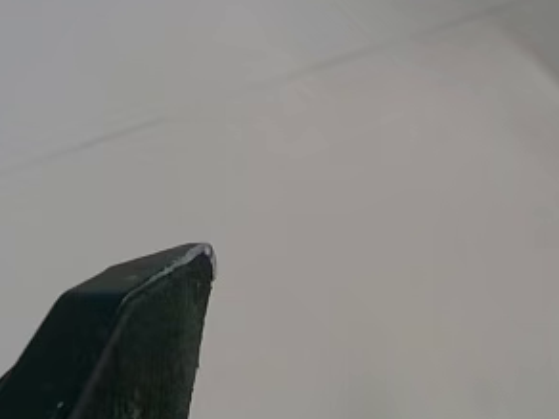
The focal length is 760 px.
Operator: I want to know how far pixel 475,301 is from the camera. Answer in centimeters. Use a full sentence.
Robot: The camera sees pixel 475,301 at a depth of 20.5 centimeters.
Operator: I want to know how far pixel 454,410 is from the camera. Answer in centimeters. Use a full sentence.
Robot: The camera sees pixel 454,410 at a depth of 18.2 centimeters.
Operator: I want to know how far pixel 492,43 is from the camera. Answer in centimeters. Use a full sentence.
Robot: The camera sees pixel 492,43 at a depth of 28.9 centimeters.
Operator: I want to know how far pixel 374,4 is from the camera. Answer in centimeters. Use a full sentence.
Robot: The camera sees pixel 374,4 at a depth of 32.6 centimeters.
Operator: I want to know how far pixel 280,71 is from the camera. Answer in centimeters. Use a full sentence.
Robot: The camera sees pixel 280,71 at a depth of 30.5 centimeters.
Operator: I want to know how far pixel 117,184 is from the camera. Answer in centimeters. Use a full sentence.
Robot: The camera sees pixel 117,184 at a depth of 27.7 centimeters.
